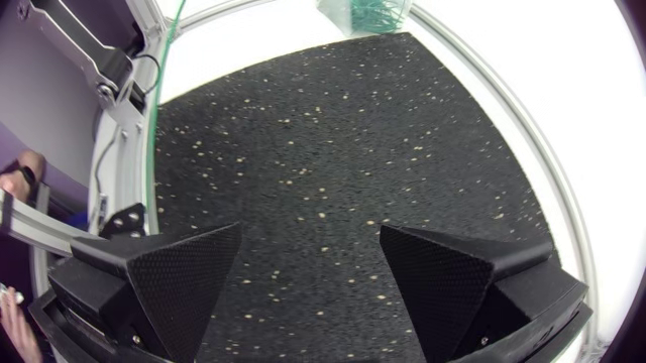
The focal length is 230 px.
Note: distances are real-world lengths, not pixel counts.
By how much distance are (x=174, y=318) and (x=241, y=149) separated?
0.944 ft

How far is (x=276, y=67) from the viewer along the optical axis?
1.292 feet

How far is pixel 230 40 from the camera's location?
0.473 meters

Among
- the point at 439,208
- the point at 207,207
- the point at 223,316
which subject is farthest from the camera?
the point at 207,207

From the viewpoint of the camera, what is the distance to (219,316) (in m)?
0.225

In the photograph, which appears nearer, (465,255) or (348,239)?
(465,255)

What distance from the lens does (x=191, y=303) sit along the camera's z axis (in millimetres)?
60

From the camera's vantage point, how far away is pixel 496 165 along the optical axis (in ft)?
0.931

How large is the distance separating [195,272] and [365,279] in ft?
0.721

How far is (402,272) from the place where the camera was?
0.267 ft

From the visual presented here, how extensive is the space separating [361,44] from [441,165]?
0.293m

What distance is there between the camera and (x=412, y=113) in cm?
33.3

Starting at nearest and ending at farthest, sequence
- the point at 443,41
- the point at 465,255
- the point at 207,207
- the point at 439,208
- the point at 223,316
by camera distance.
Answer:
1. the point at 465,255
2. the point at 223,316
3. the point at 439,208
4. the point at 207,207
5. the point at 443,41

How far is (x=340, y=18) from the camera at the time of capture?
0.424m

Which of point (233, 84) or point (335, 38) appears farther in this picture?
point (335, 38)

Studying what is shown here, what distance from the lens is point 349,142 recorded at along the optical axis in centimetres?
31.5

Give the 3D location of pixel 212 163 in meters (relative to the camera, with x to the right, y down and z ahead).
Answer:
(-0.148, -0.009, 0.314)

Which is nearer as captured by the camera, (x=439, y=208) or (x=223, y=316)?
(x=223, y=316)

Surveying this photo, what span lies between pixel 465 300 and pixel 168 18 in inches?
32.51

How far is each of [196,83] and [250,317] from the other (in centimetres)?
43.7

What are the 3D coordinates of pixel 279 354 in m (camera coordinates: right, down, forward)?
(-0.040, 0.216, 0.203)

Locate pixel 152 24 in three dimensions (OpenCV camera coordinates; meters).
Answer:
(-0.483, -0.438, 0.457)

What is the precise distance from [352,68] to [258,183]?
0.262m
